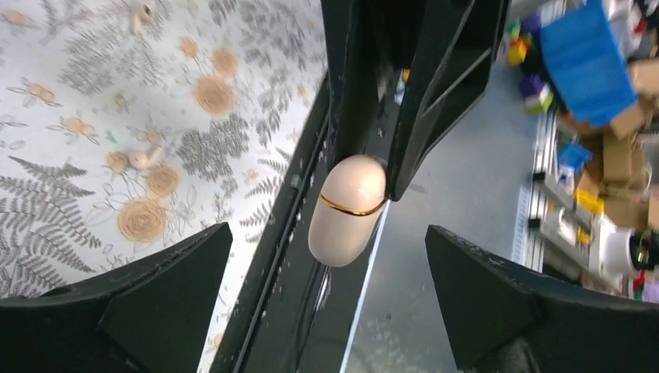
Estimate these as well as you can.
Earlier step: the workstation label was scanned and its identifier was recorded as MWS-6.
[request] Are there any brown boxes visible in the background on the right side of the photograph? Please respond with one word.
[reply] Yes.
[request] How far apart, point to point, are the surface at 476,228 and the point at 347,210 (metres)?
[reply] 0.535 m
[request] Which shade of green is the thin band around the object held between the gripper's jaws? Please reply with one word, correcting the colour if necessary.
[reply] Orange.
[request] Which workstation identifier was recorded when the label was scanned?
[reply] The recorded workstation identifier was MWS-6.
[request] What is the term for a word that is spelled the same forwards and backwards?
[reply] Such a word is called a palindrome.
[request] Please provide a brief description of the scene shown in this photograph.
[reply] A black gripper holds a rounded, pale object near the edge of a surface with a botanical print, with a grey floor and various blurred items beyond it.
